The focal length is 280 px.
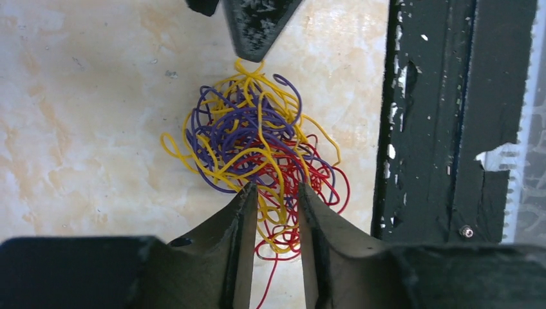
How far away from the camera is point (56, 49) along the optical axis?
19.3 centimetres

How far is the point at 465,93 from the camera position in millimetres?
229

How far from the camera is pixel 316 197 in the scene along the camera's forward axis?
0.401 feet

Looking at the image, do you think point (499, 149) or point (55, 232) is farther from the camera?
point (499, 149)

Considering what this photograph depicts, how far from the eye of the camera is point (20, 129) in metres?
0.197

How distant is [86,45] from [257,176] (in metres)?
0.154

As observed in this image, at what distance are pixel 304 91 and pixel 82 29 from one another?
165mm

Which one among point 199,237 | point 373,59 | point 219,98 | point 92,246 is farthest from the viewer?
point 373,59

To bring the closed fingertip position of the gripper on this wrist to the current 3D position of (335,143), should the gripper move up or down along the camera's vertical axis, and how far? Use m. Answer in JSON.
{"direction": "up", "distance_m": 0.028}

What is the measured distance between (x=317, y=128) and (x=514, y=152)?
176 millimetres

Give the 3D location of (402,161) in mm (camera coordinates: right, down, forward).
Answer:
(105, 6, 234)

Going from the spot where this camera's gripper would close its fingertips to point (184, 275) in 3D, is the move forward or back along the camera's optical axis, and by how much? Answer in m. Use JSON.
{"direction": "back", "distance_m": 0.101}

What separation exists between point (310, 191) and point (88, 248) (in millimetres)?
105

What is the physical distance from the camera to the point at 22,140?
0.198m

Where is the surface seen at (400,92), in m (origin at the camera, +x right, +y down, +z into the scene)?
(0.100, -0.051, 0.226)

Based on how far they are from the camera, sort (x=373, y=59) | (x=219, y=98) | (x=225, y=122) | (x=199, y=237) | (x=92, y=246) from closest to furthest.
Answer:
1. (x=92, y=246)
2. (x=199, y=237)
3. (x=225, y=122)
4. (x=219, y=98)
5. (x=373, y=59)

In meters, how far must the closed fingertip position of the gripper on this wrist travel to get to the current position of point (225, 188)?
0.079

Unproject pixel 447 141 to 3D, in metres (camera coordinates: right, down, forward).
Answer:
(0.144, -0.011, 0.234)

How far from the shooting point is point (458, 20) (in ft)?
0.730

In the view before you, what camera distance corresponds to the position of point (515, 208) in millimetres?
245

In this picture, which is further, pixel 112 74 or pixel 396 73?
pixel 396 73

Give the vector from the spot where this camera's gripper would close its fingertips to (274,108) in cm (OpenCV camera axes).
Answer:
(-0.2, -5.1, 4.2)

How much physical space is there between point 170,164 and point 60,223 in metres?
0.093

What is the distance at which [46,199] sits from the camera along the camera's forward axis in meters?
0.204

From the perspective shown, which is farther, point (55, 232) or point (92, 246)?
point (55, 232)

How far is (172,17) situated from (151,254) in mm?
207

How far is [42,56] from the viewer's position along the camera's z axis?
0.193 metres
